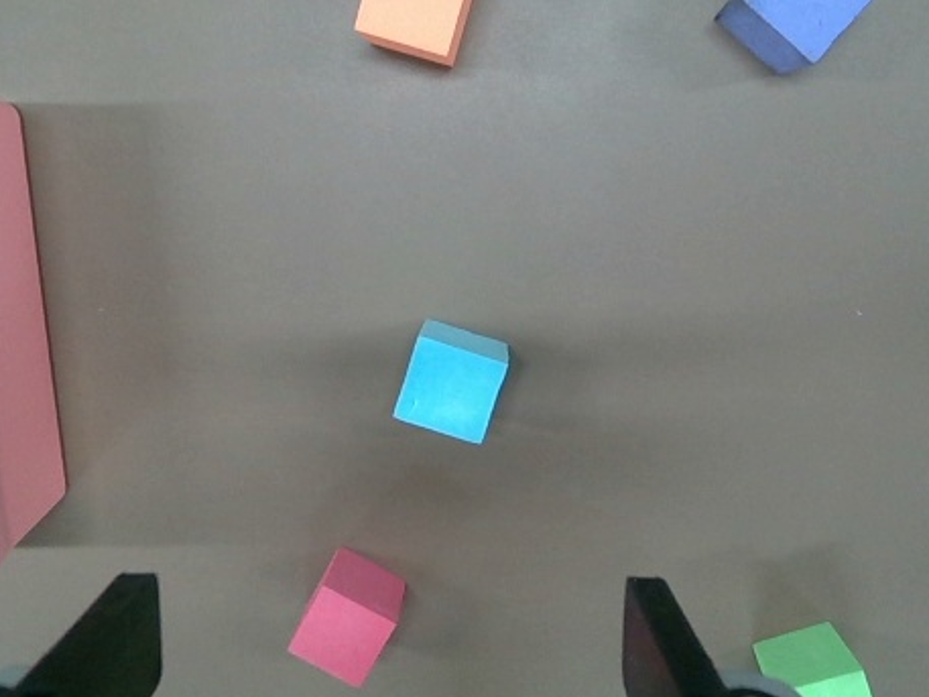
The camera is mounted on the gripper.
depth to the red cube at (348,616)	0.543 m
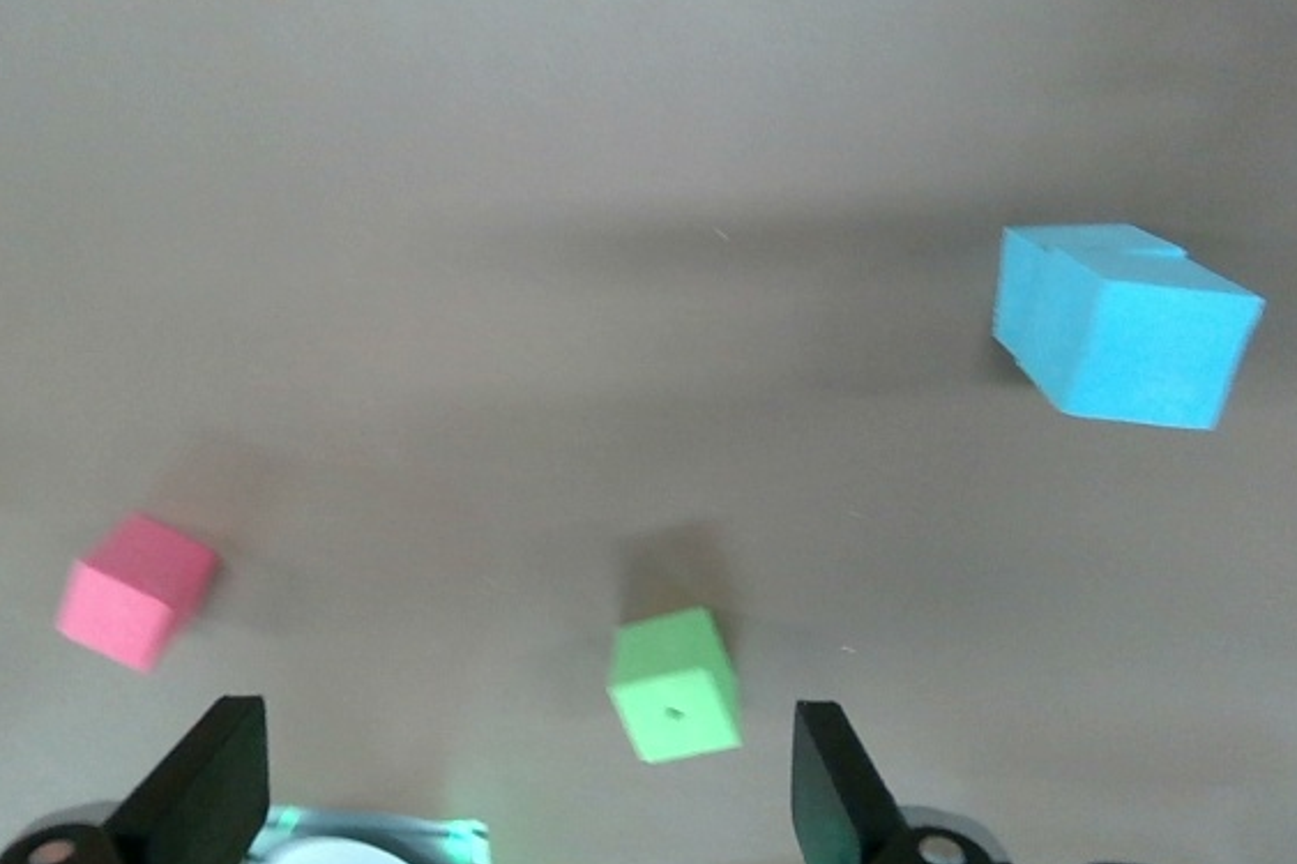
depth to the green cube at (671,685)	0.515 m
